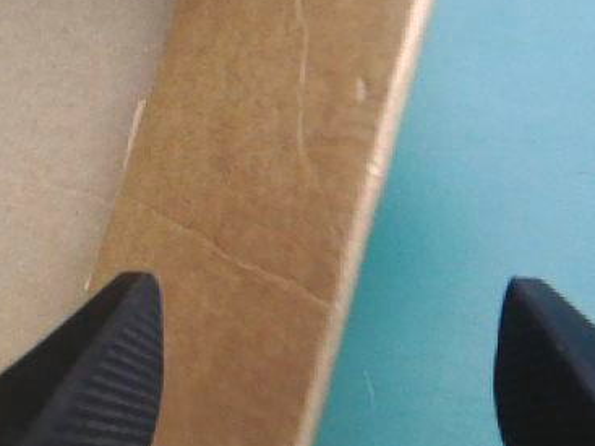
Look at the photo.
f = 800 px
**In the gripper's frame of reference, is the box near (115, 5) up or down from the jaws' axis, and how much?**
17 mm up

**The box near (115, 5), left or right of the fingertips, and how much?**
67 mm to the left

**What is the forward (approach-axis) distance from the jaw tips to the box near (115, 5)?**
approximately 150 mm

